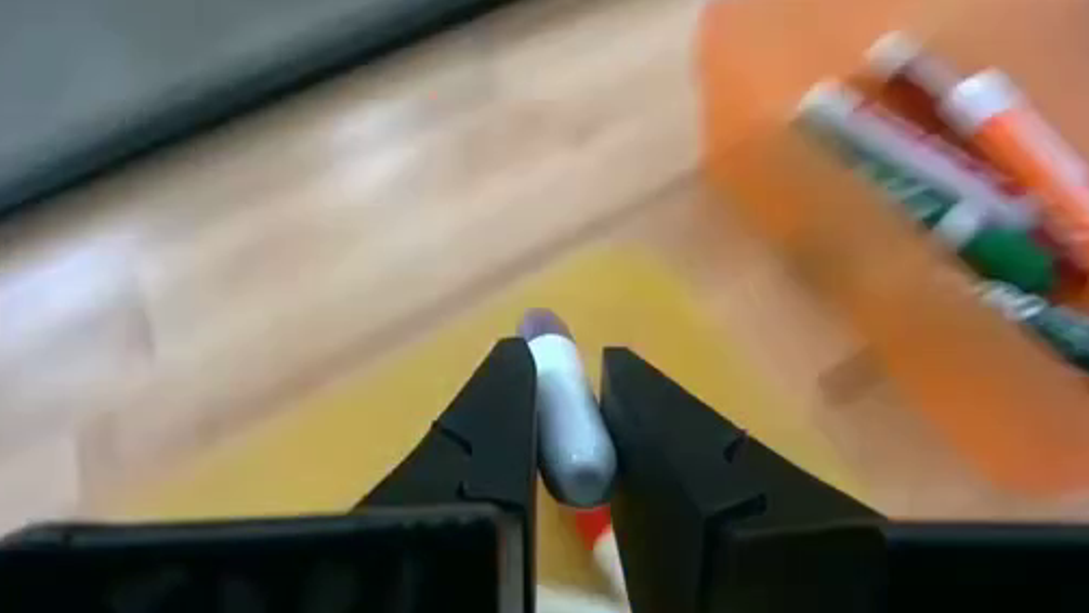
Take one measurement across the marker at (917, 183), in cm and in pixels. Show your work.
Real size ≈ 10.7 cm
Edge pixels: (808, 96), (1049, 290)
Apparent size = √((1049 − 808)² + (290 − 96)²) = 309 px
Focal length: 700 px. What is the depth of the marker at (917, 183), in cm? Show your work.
Depth = focal length × real size / apparent size = 700 × 10.7 / 309 = 24.2 cm
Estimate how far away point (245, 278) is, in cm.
28.1
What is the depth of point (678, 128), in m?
0.303
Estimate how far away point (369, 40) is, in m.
0.337
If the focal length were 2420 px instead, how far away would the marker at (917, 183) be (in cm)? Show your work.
Depth = focal length × real size / apparent size = 2420 × 10.7 / 309 = 83.8 cm
